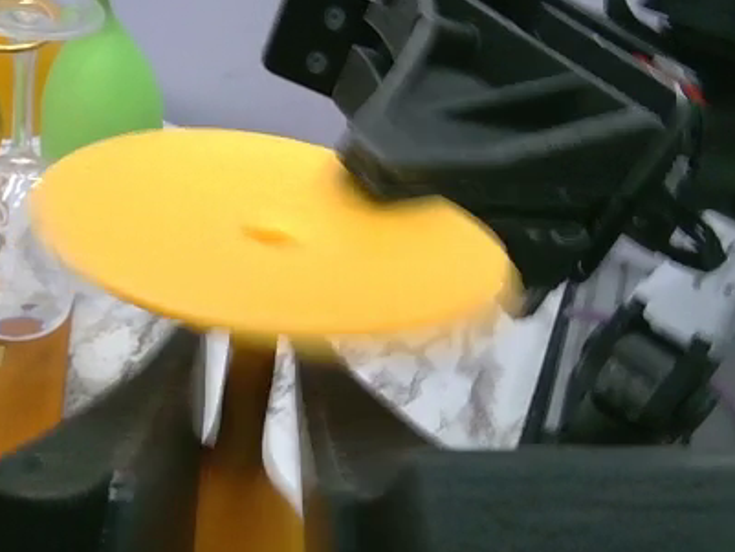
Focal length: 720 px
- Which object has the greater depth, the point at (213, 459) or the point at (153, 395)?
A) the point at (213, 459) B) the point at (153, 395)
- A) the point at (213, 459)
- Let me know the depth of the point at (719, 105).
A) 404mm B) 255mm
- B) 255mm
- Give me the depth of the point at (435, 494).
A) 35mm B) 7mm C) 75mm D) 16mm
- A) 35mm
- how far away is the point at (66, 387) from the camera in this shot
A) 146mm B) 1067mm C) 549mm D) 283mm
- C) 549mm
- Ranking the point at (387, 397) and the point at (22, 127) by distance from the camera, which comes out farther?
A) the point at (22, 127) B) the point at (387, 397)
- B) the point at (387, 397)
